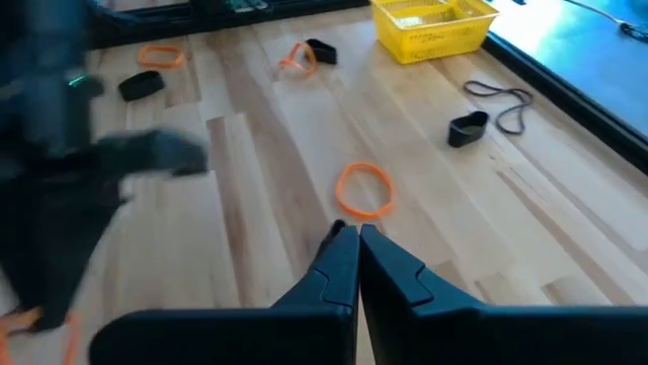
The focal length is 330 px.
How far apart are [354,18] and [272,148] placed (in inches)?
12.72

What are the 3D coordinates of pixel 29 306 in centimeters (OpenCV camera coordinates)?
(-16.1, 6.6, 17.4)

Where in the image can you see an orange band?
(366,191)

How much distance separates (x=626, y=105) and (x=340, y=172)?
2.175 m

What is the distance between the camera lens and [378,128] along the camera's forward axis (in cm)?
37.2

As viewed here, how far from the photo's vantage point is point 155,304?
0.803 feet

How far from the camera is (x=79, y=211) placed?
0.176m

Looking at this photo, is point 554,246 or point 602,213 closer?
point 554,246

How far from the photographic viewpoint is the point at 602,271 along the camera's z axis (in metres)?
0.264

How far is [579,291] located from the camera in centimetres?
25.3

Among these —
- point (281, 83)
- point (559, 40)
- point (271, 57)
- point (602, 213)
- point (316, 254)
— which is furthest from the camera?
point (559, 40)

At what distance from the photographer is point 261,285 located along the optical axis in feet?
0.837

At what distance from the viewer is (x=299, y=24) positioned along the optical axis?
1.745ft

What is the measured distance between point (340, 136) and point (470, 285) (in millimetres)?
196

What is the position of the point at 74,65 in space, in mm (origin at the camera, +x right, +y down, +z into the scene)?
(-145, -67, 184)

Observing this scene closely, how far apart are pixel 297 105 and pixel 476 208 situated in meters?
0.230

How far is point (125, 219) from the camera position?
0.960 ft

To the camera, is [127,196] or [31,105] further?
[127,196]
